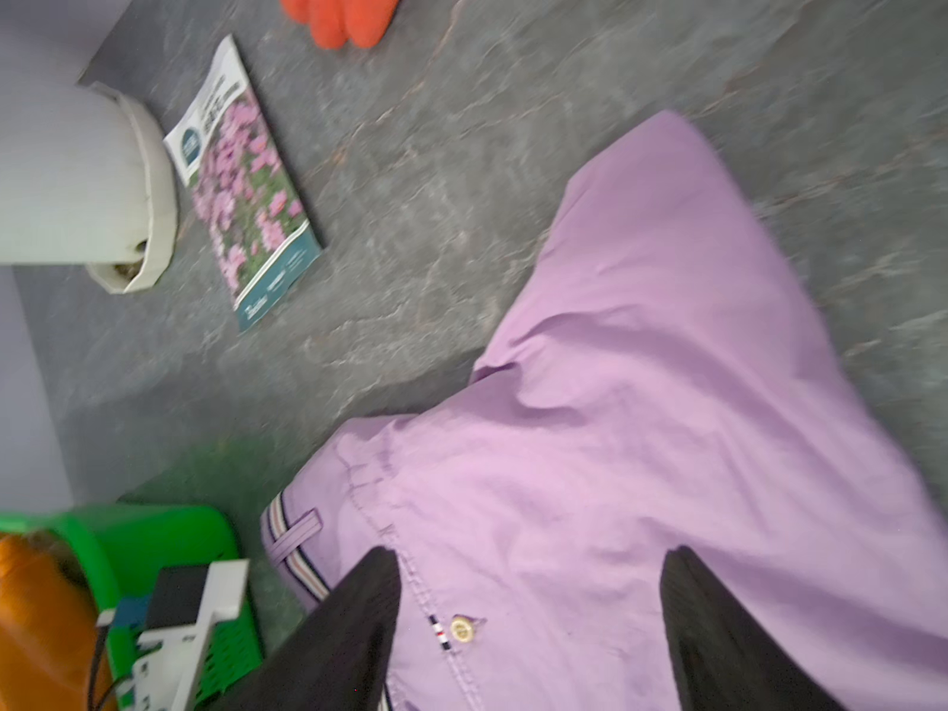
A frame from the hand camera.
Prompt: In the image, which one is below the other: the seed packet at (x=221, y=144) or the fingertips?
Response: the fingertips

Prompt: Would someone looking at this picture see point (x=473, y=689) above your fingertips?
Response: no

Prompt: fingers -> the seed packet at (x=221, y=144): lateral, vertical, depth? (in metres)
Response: 0.222 to the left / 0.083 up / 0.256 forward

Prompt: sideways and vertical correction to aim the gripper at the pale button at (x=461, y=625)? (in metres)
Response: 0.036 to the left / 0.145 down

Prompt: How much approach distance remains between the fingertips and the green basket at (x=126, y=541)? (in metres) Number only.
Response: 0.133

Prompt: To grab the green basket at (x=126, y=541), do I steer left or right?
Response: left

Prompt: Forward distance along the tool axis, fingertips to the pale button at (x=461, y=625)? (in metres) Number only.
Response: 0.075

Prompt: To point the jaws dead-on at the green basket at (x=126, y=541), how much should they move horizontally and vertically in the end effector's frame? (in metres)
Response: 0.287 to the left / 0.155 down

